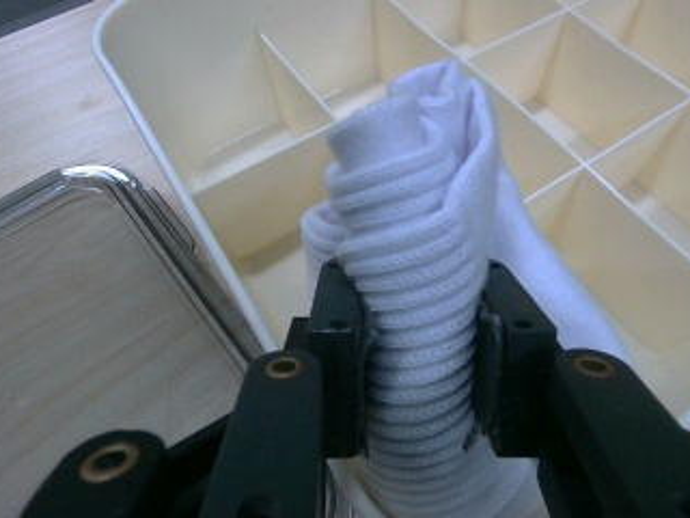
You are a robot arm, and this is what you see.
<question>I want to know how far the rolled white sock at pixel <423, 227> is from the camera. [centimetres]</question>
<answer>8.2 cm.</answer>
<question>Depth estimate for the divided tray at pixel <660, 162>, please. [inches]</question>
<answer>7.2 in or so.</answer>
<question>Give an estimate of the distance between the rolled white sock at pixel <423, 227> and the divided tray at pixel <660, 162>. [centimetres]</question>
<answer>It's about 15.8 cm.</answer>
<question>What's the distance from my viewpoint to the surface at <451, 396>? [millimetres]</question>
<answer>The camera is 85 mm from the surface at <451, 396>.</answer>
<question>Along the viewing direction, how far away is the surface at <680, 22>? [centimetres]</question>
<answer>19.9 cm or so.</answer>
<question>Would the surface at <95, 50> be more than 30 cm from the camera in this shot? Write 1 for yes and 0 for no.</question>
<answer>0</answer>
